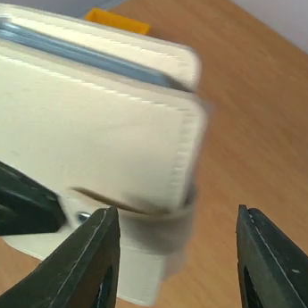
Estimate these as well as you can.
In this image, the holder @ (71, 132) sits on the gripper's left.
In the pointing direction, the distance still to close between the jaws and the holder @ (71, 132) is 1.2 cm.
